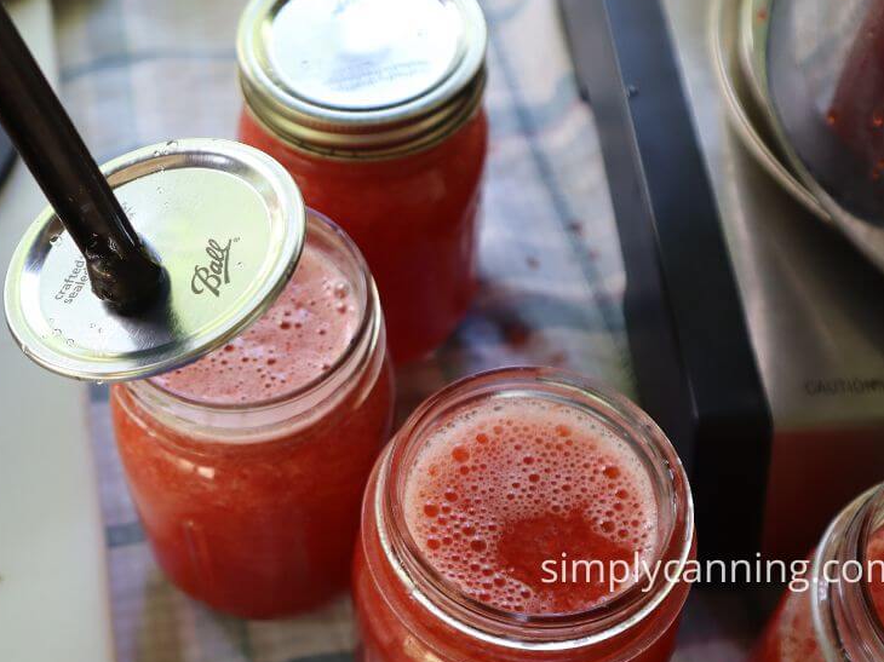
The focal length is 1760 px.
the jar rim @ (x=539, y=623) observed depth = 0.372 m
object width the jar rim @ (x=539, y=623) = 0.072 m
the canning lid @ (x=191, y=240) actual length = 0.072 m
